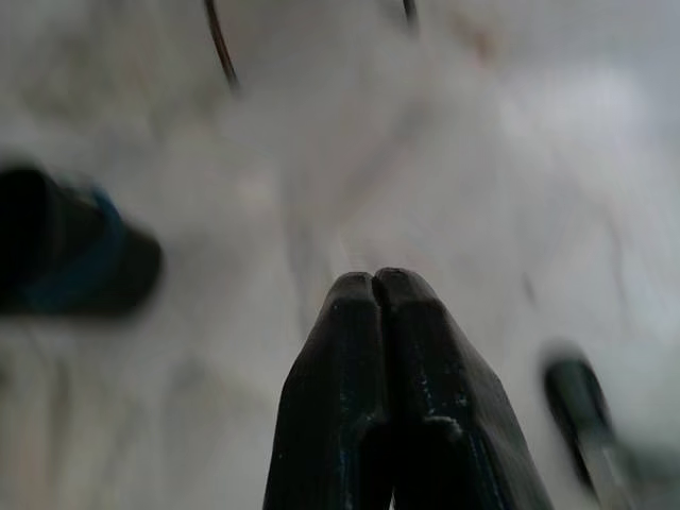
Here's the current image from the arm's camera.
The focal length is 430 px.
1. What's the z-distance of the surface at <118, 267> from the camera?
83.4 centimetres
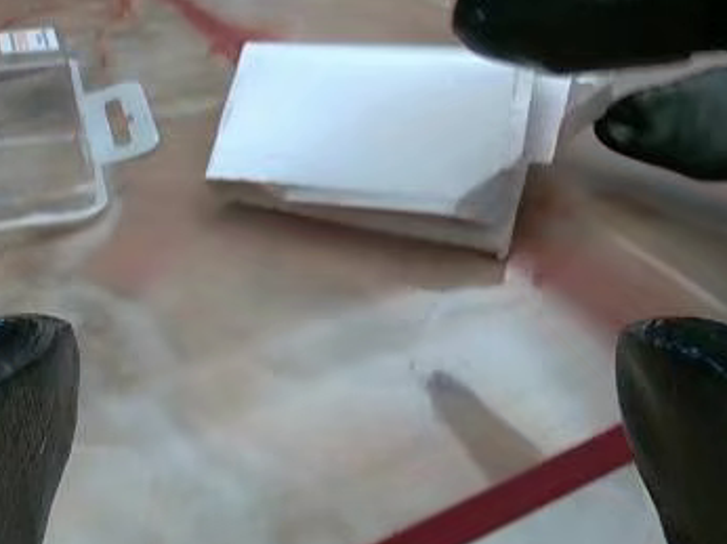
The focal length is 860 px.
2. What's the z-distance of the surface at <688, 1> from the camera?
15.8 centimetres
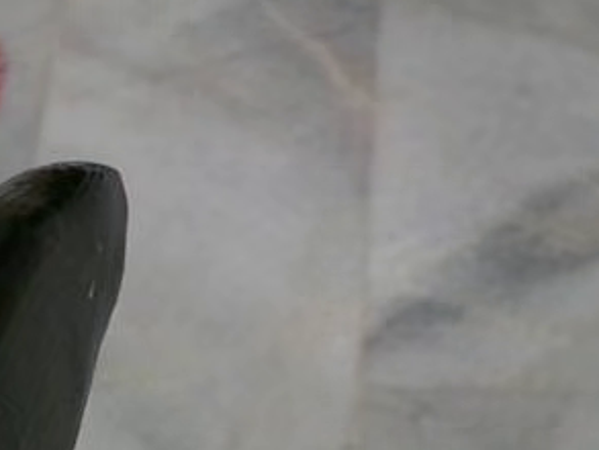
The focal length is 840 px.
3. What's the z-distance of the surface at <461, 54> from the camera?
76.8 centimetres
